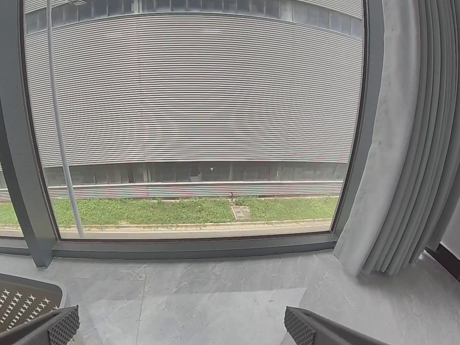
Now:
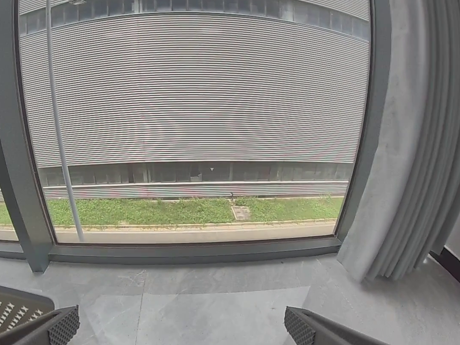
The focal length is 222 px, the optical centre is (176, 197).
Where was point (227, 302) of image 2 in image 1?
[226, 295]
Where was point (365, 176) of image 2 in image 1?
[360, 173]
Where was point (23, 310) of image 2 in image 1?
[31, 299]
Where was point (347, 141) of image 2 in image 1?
[345, 141]
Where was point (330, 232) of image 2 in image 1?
[327, 228]
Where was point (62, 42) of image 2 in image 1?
[62, 42]
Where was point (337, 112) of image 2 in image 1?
[336, 112]
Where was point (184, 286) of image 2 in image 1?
[184, 280]
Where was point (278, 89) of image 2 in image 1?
[275, 88]
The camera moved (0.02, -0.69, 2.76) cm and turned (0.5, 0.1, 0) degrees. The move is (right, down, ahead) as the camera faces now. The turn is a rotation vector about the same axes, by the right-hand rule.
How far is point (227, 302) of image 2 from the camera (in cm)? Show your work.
Same point in image 1: (226, 295)
Lens distortion: too large to triangulate
Estimated depth ~ 76.5 cm
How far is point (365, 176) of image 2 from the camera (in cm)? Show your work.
Same point in image 1: (360, 173)
Lens distortion: too large to triangulate
Estimated depth ~ 80.5 cm
